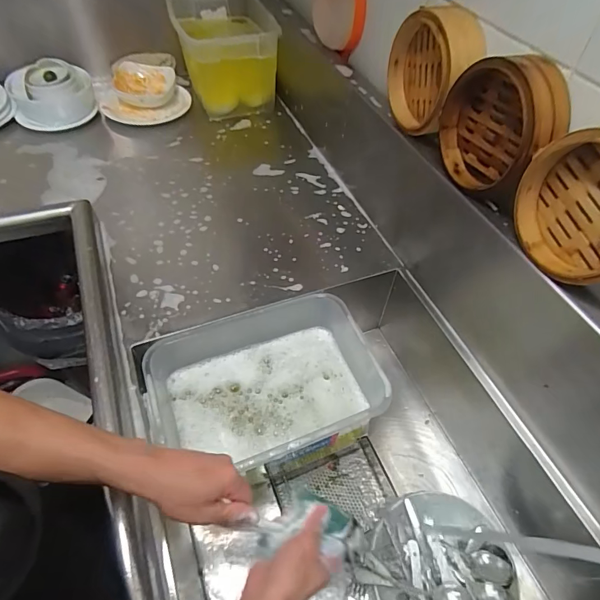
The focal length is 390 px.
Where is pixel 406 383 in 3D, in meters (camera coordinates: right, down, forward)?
(0.235, 0.185, 0.847)

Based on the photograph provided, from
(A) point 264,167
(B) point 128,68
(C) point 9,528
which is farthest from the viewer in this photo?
(B) point 128,68

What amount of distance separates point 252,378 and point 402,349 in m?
0.360

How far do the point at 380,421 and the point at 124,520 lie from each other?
0.500 metres

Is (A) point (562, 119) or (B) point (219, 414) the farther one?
(B) point (219, 414)

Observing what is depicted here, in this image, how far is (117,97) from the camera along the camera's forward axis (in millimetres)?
1160

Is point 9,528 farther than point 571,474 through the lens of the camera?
No

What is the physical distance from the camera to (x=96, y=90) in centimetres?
119.6

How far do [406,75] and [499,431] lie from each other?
665 mm

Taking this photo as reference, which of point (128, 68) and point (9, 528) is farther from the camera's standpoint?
point (128, 68)

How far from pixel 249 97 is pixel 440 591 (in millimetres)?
1169

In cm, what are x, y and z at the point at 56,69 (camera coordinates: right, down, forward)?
(-60.1, -57.0, 104.0)

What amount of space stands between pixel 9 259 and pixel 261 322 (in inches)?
36.79

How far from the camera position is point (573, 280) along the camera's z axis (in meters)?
0.436

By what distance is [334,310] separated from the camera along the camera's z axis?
744mm

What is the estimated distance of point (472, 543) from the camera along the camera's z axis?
0.610 metres

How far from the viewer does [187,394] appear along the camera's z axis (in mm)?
692

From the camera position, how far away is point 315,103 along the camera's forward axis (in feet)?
3.332

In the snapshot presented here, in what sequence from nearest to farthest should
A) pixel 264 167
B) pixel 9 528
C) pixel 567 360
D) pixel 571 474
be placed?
1. pixel 9 528
2. pixel 571 474
3. pixel 567 360
4. pixel 264 167

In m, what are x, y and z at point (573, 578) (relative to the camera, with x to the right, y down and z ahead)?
(0.429, 0.437, 0.577)

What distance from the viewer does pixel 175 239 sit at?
81.9 cm

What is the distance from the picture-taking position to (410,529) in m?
0.618

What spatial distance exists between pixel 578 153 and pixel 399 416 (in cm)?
55.4
